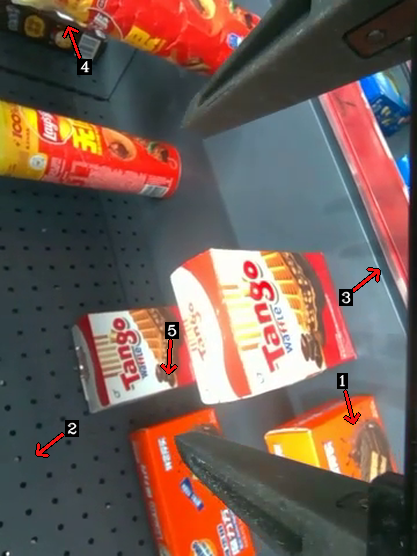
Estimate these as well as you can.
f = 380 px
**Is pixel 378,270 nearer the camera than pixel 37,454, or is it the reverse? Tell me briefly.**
Pixel 378,270 is in front.

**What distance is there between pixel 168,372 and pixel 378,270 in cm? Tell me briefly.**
~24.9 cm

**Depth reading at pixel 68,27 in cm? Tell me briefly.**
Its depth is about 55.6 cm.

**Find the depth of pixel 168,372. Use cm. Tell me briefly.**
About 43.2 cm from the camera.

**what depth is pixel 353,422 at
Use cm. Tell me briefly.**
Looks like 27.3 cm.

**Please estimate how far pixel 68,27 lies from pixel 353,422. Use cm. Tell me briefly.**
Estimated: 60.8 cm.

